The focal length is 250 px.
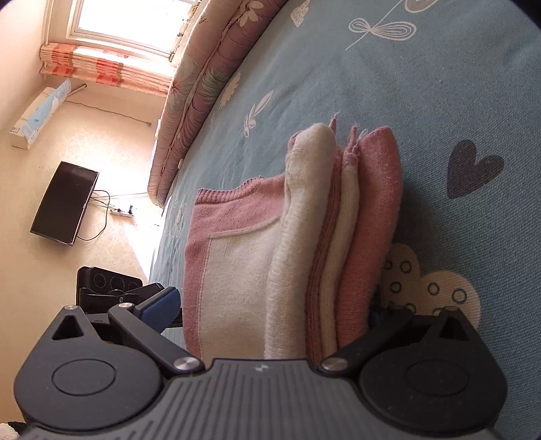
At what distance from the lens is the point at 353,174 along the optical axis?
0.363ft

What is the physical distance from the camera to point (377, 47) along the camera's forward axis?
0.19 m

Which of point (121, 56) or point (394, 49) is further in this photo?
point (121, 56)

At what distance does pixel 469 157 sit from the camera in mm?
104

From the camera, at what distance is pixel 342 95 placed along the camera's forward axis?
22.6cm

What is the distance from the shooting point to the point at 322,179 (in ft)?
0.35

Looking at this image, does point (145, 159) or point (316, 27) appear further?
point (145, 159)

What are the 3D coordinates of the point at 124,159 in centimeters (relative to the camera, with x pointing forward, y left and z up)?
(220.1, 139.3, 73.2)

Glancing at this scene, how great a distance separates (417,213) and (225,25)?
905 millimetres

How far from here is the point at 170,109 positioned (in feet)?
3.23

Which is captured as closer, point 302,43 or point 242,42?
point 302,43

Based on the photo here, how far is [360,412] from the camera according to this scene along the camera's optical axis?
0.131 ft

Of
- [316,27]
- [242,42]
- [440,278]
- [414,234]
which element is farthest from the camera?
[242,42]

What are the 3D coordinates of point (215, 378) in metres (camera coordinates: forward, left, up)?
(0.052, 0.011, -0.035)

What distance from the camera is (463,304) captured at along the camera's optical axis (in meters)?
0.10

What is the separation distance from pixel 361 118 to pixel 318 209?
0.14 m

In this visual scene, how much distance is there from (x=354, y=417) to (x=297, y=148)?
11.0 centimetres

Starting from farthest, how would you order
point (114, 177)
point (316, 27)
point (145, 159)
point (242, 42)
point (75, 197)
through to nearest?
point (145, 159) > point (114, 177) > point (75, 197) > point (242, 42) > point (316, 27)

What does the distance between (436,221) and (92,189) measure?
2.35 meters

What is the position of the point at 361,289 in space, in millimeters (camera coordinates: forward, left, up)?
(101, -44, -25)

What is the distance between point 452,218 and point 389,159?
5.6 cm

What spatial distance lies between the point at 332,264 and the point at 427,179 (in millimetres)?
90

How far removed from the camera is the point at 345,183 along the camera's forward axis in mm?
110
